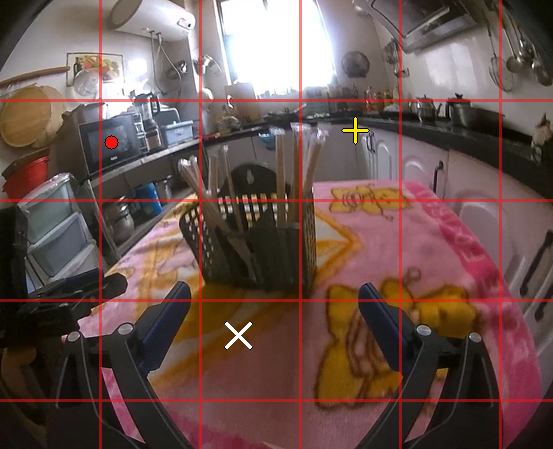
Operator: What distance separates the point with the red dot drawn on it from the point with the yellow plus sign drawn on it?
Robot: approx. 163.5 cm
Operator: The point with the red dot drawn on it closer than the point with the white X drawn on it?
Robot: no
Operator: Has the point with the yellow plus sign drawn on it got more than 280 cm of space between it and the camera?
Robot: no
